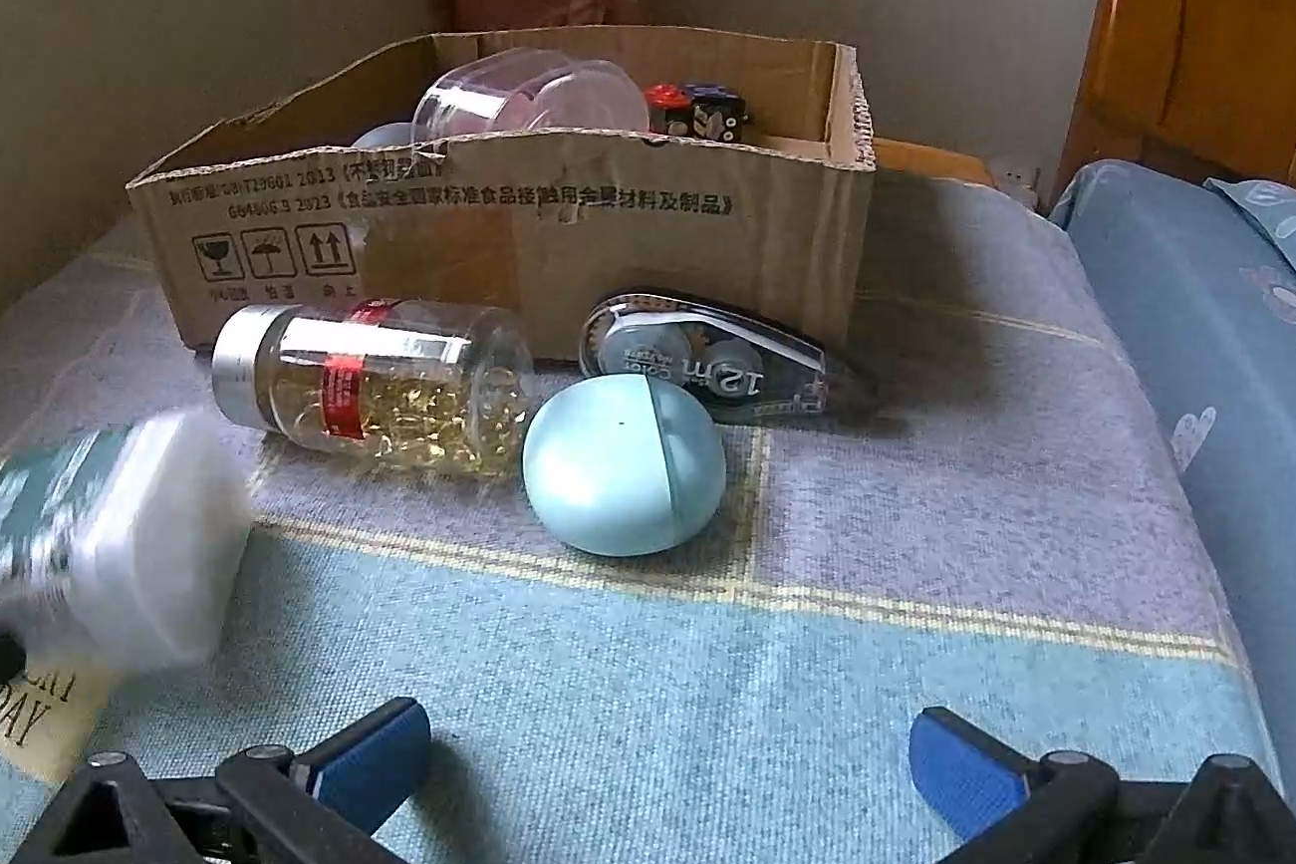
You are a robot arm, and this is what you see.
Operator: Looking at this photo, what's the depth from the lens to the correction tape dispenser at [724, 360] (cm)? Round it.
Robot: roughly 20cm
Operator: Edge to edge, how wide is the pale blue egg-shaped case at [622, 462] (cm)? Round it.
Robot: roughly 5cm
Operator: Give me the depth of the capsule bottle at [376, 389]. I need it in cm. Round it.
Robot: roughly 18cm
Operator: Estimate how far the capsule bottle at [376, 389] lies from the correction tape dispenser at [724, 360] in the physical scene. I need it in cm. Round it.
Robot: roughly 9cm
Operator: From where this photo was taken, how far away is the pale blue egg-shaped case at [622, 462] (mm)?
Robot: roughly 175mm
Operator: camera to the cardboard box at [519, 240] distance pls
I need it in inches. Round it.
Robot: roughly 8in
